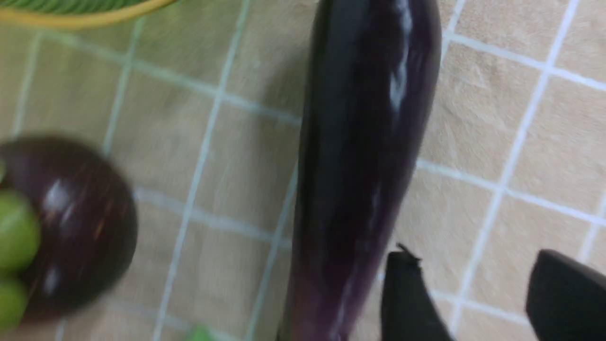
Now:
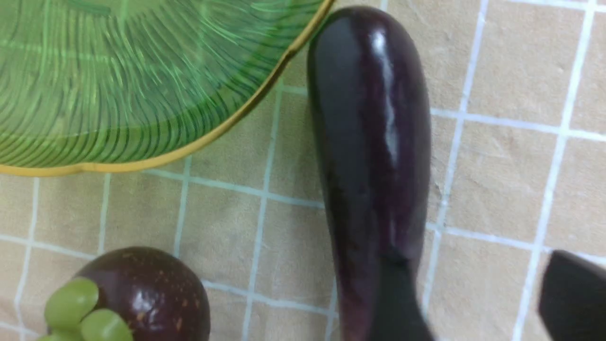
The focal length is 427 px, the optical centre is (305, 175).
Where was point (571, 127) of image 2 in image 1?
[556, 64]
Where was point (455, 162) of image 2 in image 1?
hidden
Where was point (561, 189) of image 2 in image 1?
[534, 129]
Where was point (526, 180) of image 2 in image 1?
[502, 115]
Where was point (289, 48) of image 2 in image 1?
out of view
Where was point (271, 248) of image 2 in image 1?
[218, 158]
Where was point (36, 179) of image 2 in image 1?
out of view
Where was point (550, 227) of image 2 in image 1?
[517, 168]
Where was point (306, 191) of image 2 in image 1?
[268, 96]
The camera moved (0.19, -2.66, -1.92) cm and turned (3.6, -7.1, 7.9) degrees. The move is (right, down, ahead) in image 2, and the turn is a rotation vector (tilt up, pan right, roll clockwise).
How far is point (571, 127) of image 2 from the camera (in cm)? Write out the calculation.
Same point in image 1: (556, 64)
Lens distortion: small
Corrected for the turn = (556, 64) rotated by (-3.6, 7.1, -7.9) degrees = (610, 45)
Shift in y = 45 - 127 = -82 px
Pixels from centre = 45 - 175 = -130 px
Depth = (focal length · move down - pixels from centre · move ahead) / shift = (427 · (-2.66) - (-130) · (-1.92)) / (-82) = (-1135.82 - 249.6) / (-82) = -1385.42 / (-82) = 16.9 cm
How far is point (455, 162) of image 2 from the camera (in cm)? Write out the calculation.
Same point in image 1: hidden, so can't triangulate
Depth by eye ≈ 18.0 cm
